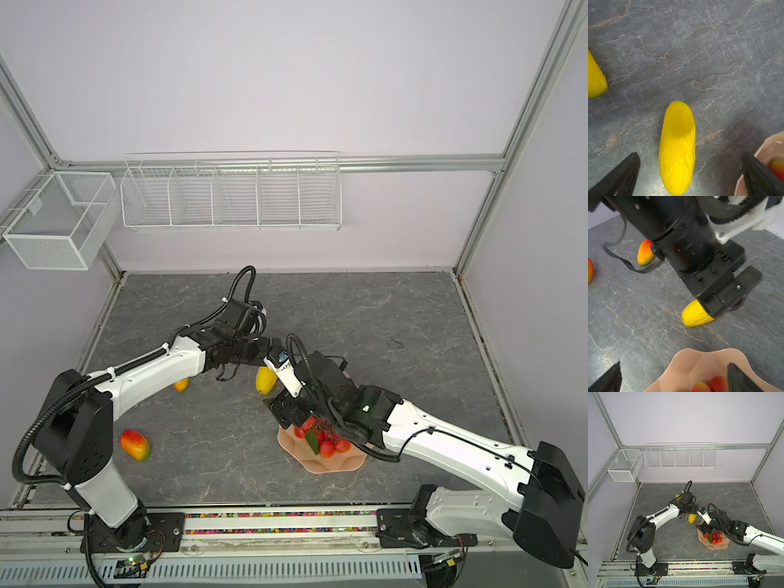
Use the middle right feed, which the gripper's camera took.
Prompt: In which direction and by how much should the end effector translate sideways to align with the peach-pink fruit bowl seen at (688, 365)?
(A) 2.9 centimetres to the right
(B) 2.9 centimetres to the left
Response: (A) 2.9 centimetres to the right

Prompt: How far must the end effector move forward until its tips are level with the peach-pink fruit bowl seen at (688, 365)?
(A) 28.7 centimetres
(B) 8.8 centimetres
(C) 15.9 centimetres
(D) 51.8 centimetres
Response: (B) 8.8 centimetres

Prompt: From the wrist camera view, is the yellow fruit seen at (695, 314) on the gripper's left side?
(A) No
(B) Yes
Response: (A) No

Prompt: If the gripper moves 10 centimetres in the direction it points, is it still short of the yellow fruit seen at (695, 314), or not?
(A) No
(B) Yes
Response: (B) Yes

